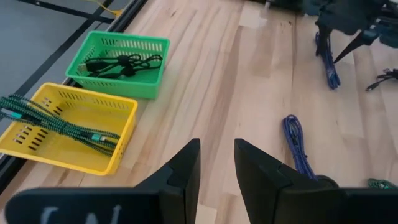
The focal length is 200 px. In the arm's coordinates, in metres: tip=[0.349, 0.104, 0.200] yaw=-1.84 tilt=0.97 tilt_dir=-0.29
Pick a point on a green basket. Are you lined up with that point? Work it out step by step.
Green basket: pixel (121, 62)
Spot straight below the gripper: (203, 213)
Gap right in the picture ≈ -0.152 m
Gap up in the picture ≈ 0.244 m
Picture right, in the arm's axes = (cos(yaw), sin(yaw)) = (cos(-1.84), sin(-1.84)) = (-0.266, -0.964)
Picture up, in the arm's axes = (-sin(yaw), cos(yaw)) = (0.964, -0.266)
Move = gap right * picture right + gap up * picture up = -0.152 * (-0.266, -0.964) + 0.244 * (0.964, -0.266) = (0.276, 0.082) m
Target = tip + move = (0.349, 0.104) + (0.276, 0.082) = (0.625, 0.186) m
Length of the move = sqrt(0.276^2 + 0.082^2) = 0.288 m
Lined up (within 0.02 m)? 0.288 >= 0.02, so no
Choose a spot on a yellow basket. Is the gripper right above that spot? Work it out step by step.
Yellow basket: pixel (67, 149)
Spot straight below the gripper: (203, 213)
Gap right in the picture ≈ -0.206 m
Gap up in the picture ≈ 0.082 m
Picture right, in the arm's axes = (cos(yaw), sin(yaw)) = (cos(-1.84), sin(-1.84)) = (-0.266, -0.964)
Picture up, in the arm's axes = (-sin(yaw), cos(yaw)) = (0.964, -0.266)
Move = gap right * picture right + gap up * picture up = -0.206 * (-0.266, -0.964) + 0.082 * (0.964, -0.266) = (0.134, 0.177) m
Target = tip + move = (0.349, 0.104) + (0.134, 0.177) = (0.483, 0.281) m
Length of the move = sqrt(0.134^2 + 0.177^2) = 0.222 m
Lined up (within 0.02 m)? 0.222 >= 0.02, so no
